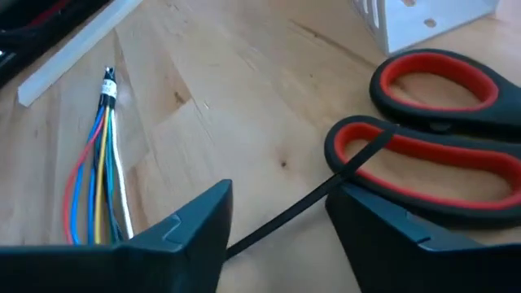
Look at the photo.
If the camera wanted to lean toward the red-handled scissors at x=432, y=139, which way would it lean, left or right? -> Right.
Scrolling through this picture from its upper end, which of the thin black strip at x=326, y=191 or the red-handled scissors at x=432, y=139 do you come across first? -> The red-handled scissors.
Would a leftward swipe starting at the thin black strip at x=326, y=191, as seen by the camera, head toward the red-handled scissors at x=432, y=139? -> No.
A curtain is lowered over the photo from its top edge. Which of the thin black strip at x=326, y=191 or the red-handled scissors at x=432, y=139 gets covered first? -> The red-handled scissors.
